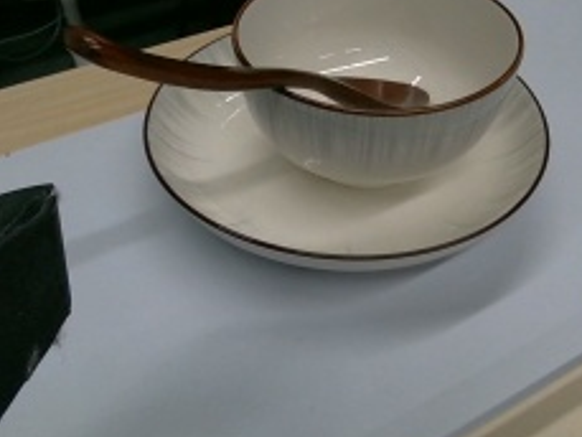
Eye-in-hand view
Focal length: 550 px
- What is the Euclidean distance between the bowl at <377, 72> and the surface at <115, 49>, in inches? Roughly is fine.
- 6 in
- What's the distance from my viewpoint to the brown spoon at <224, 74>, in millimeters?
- 164 mm
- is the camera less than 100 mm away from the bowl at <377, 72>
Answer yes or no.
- no
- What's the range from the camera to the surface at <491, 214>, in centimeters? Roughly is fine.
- 21 cm
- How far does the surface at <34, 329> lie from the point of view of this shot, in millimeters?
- 82 mm
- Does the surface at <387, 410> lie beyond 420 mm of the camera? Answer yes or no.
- no
